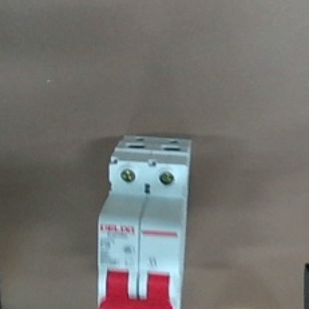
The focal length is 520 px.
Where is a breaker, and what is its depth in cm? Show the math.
Pixel: (145, 226)
Endpoints: (98, 224), (186, 230)
Size in the image = √((186 - 98)² + (230 - 224)²) = 88 px
Actual size ≈ 3.7 cm
Distance from the camera = focal length × actual size / size in the image = 520 × 3.7 / 88 = 21.9 cm
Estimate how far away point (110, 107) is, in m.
0.27
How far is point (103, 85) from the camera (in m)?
0.26
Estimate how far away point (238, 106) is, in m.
0.26
